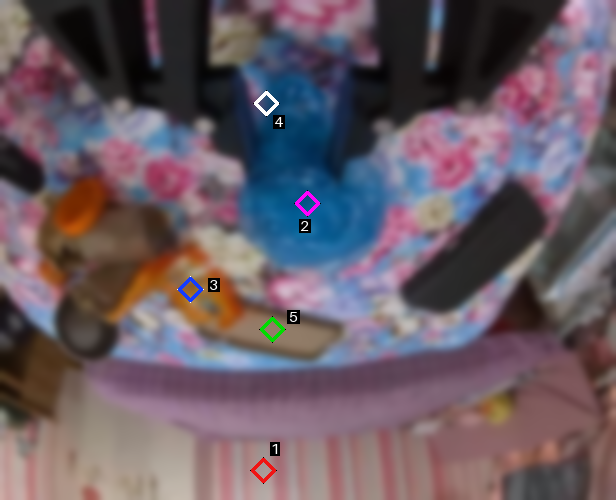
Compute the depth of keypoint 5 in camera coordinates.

27.9 cm

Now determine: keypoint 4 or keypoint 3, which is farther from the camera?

Keypoint 3

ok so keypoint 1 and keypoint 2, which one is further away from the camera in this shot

Keypoint 1

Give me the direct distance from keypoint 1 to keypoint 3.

274.9 cm

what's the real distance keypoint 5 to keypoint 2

20.4 cm

